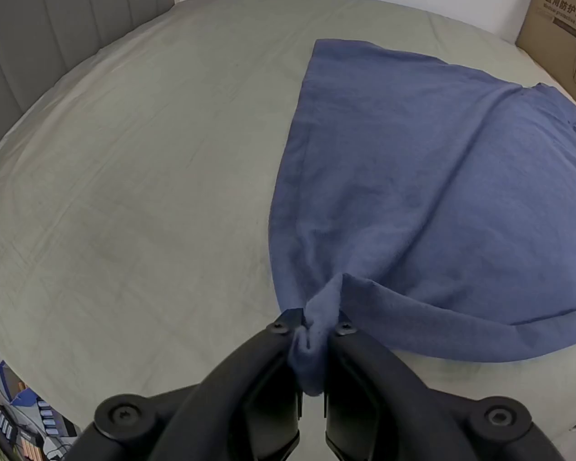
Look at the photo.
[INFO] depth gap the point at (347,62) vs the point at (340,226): 137 mm
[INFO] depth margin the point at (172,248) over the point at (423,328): 40 mm
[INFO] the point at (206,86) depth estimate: 291 mm
